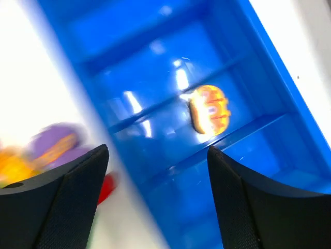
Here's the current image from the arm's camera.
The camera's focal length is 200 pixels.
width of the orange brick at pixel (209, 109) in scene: 49 millimetres
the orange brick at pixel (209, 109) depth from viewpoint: 261 millimetres
